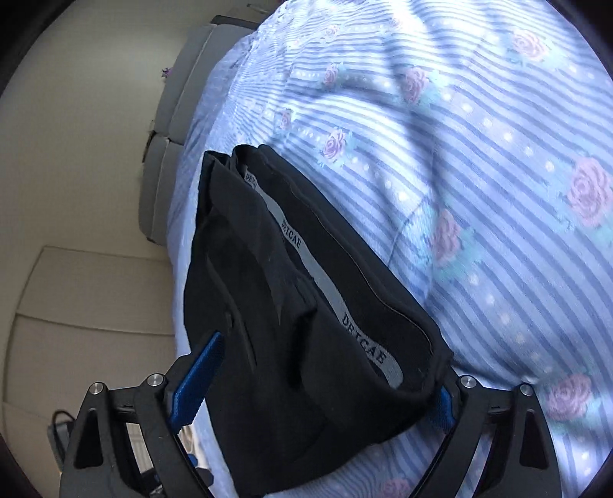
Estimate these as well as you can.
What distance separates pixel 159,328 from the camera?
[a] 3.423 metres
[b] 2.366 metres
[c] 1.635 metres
[c] 1.635 metres
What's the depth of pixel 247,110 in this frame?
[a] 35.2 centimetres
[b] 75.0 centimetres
[a] 35.2 centimetres
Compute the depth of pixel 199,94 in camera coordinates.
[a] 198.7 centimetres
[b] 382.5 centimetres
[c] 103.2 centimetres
[c] 103.2 centimetres
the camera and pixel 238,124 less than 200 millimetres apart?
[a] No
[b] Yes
[a] No
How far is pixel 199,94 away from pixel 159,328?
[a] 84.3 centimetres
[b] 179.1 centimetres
[b] 179.1 centimetres
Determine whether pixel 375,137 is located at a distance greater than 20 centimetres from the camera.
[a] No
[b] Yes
[a] No
